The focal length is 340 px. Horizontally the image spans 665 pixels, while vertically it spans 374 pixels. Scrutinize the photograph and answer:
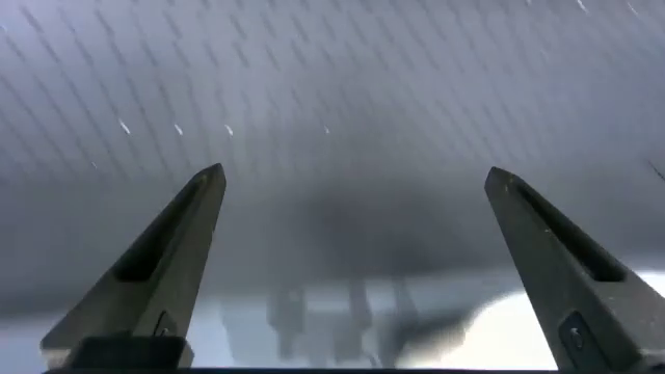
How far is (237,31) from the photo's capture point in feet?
0.934

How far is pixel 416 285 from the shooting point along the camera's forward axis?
346 millimetres

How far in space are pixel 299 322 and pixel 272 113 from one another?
0.679 ft

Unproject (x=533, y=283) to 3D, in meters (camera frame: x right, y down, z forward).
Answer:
(0.058, 0.027, 0.098)

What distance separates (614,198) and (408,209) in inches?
10.91

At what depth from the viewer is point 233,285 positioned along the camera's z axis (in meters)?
0.333

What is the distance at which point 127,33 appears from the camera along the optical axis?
0.277 m

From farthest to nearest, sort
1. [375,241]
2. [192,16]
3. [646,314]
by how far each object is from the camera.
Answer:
[375,241]
[192,16]
[646,314]

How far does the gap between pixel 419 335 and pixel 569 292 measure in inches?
10.29

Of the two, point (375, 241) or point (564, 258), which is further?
point (375, 241)

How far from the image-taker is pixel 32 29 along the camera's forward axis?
0.880 feet

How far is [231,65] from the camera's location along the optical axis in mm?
308

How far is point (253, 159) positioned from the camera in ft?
1.299

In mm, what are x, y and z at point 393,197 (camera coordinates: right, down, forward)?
(74, 10, 417)

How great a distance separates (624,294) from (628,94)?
1.400 feet

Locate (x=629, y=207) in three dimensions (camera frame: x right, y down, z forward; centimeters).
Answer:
(37.9, 2.3, 43.4)

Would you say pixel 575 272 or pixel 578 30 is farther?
pixel 578 30

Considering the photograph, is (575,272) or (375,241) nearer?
(575,272)

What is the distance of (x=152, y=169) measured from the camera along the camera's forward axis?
389mm

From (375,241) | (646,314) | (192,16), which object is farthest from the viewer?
(375,241)

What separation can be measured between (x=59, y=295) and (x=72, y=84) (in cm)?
19.4

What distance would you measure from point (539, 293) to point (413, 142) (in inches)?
12.76

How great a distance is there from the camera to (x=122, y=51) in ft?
0.942
